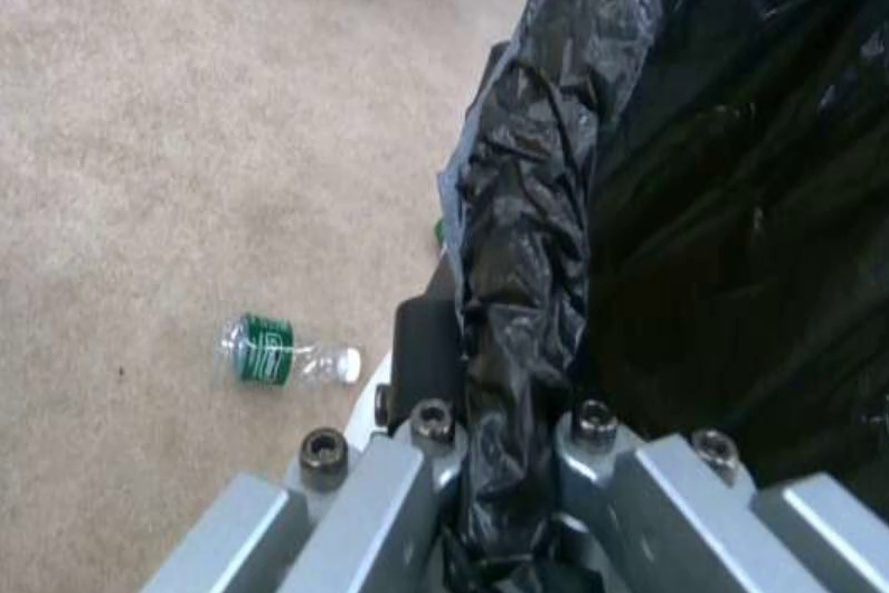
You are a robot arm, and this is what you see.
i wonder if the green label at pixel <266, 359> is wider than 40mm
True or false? True.
